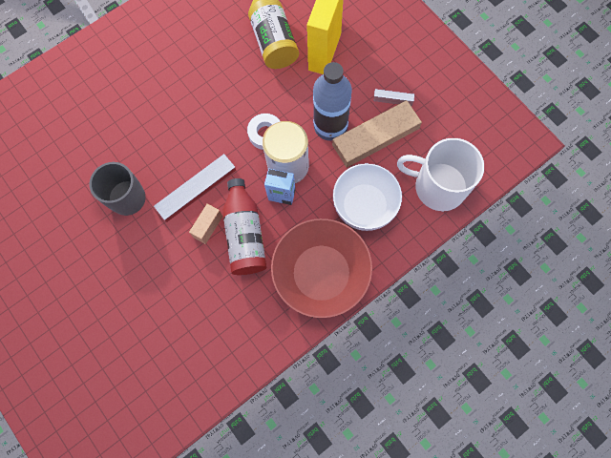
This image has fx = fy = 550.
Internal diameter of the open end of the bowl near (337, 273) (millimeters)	159
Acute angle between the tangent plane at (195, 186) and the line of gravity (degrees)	90
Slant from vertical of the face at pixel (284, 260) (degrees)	35
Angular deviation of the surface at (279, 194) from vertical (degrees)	0
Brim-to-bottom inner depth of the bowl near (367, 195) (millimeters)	48
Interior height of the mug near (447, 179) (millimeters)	100
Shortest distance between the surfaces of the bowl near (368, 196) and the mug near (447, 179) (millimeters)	20
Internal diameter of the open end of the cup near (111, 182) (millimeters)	64
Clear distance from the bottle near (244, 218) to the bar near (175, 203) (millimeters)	23
